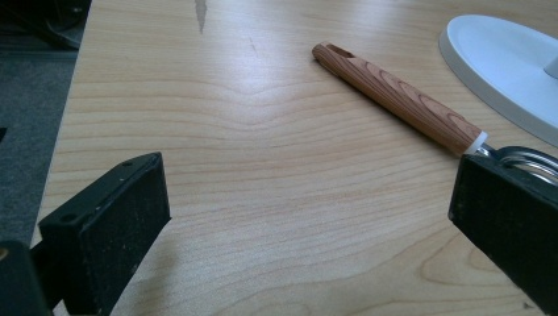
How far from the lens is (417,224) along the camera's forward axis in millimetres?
139

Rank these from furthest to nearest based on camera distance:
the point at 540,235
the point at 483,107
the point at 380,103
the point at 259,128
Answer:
the point at 483,107 > the point at 380,103 > the point at 259,128 > the point at 540,235

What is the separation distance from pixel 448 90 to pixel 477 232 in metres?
0.18

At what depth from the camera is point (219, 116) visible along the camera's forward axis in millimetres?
155

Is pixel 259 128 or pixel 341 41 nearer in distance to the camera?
pixel 259 128

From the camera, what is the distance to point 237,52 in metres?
0.20

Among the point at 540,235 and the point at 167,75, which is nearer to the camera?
the point at 540,235

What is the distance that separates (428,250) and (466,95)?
156 millimetres

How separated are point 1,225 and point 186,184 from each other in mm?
856

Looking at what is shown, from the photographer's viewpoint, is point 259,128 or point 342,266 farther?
point 259,128

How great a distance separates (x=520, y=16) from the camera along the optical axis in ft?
1.29

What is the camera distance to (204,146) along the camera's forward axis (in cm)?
14.1

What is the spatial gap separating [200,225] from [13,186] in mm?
918

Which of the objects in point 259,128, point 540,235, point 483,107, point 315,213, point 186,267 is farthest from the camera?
point 483,107

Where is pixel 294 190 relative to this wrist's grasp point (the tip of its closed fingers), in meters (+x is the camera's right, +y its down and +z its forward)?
(-0.003, 0.013, 0.025)

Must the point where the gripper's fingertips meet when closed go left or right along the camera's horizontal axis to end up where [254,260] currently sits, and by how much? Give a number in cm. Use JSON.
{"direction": "left", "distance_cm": 2.0}

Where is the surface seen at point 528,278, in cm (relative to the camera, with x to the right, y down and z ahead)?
(5.9, 2.8, 6.7)

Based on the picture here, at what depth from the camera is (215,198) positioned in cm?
12.5

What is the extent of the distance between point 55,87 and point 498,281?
1.25 meters

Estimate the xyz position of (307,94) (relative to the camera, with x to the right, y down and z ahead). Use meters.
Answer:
(0.018, -0.041, 0.183)

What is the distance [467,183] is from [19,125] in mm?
1149

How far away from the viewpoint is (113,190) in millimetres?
65

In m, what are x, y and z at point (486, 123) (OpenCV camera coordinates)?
(0.152, -0.026, 0.208)

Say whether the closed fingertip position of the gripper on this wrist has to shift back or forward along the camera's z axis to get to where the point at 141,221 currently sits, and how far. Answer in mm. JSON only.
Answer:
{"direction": "back", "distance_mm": 37}

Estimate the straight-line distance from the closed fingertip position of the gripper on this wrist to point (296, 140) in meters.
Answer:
0.05

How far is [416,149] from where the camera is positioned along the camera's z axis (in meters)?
0.17

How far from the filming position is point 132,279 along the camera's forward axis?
0.10 m
